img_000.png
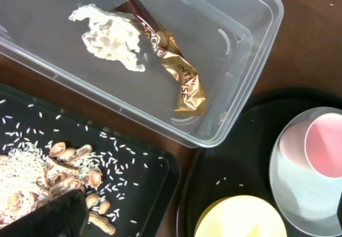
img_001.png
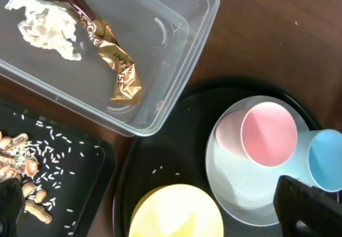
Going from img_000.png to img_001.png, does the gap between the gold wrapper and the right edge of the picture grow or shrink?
Grow.
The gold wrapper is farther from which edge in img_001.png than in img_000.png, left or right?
Right.
